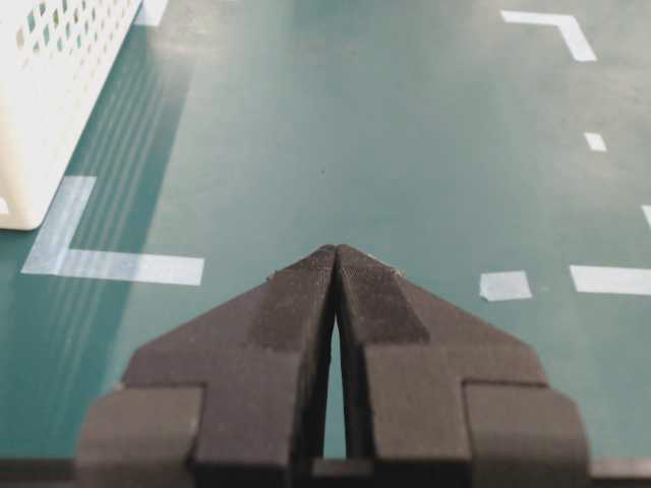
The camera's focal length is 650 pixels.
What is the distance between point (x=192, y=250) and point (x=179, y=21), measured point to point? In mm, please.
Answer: 231 mm
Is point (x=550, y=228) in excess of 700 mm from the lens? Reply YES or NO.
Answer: NO
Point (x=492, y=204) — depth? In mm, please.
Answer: 372 mm
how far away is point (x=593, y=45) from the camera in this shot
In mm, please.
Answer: 508 mm
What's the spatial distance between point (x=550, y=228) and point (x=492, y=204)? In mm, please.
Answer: 34 mm
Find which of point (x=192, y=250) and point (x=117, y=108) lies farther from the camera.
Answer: point (x=117, y=108)
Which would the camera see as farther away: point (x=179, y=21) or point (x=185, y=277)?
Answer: point (x=179, y=21)
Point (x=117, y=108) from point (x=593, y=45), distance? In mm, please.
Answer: 366 mm
